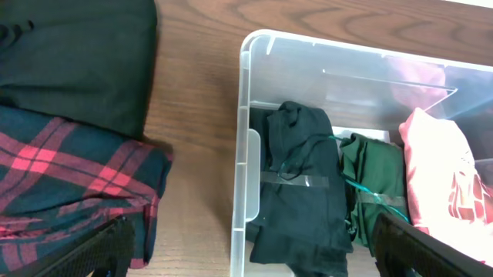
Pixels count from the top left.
If a tag for the gripper must sit beside it facing the plaid, should it go on the gripper's left or right side?
[A] left [B] right
A

Hit the black garment at (78, 43) from its right side, as seen in the image: would it move toward the picture's middle?
[A] no [B] yes
A

Would a gripper nudging the black garment at (78, 43) straight to the image's vertical midline push it left or right?
[A] left [B] right
B

If you pull the plaid toward the centre of the photo, on which side of it are you, right or left?
[A] left [B] right
B

If the camera pans steadily, which direction, left or right, makes the green garment at (373, 165) drop out of view soonest?
[A] left [B] right
A

